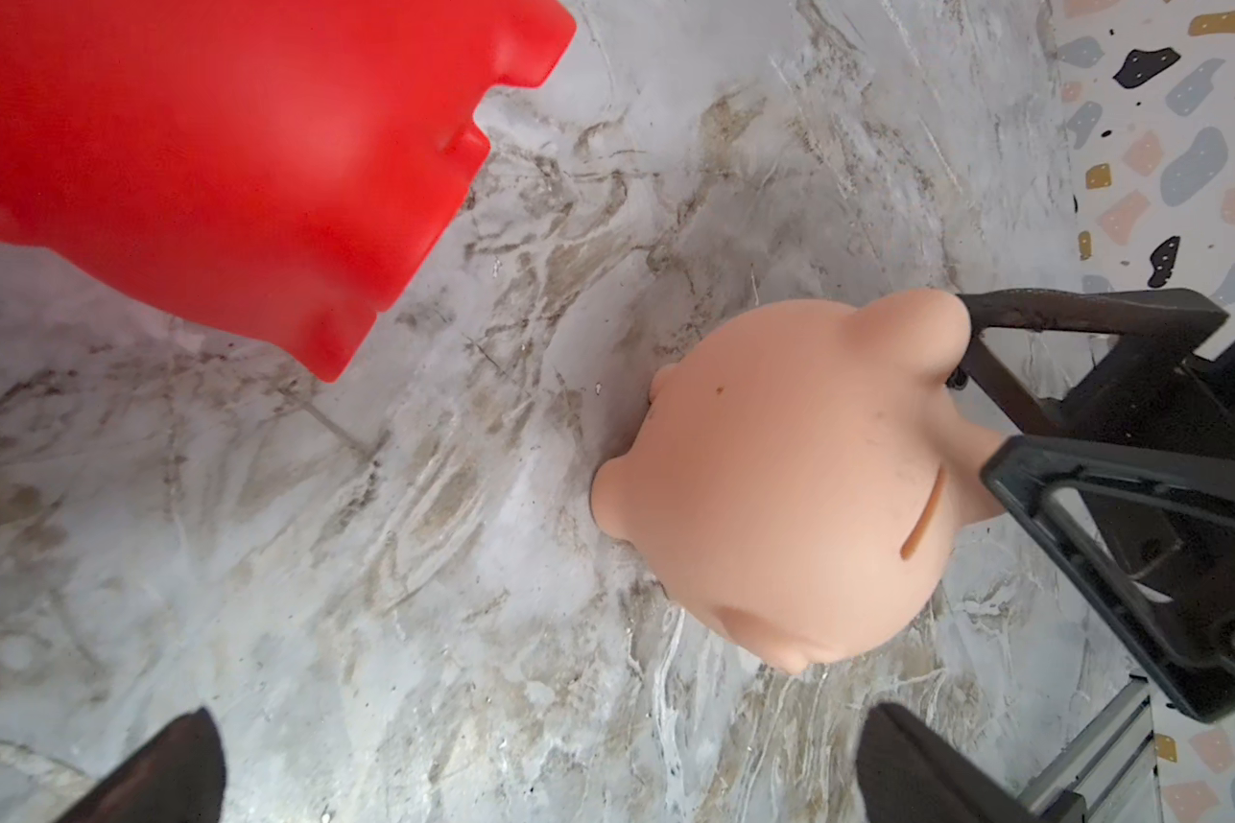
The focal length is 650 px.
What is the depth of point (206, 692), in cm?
16.5
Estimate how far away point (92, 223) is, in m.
0.101
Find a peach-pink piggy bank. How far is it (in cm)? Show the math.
Pixel: (795, 490)
Opposite edges: (690, 612), (949, 293)
Size in pixels = sqrt((949 - 690)^2 + (612 - 293)^2) = 411 px
Physical size ≈ 11.7 cm
Distance from the camera = focal length * physical size / size in pixels = 650 * 11.7 / 411 = 18.5 cm
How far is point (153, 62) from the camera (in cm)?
8.9
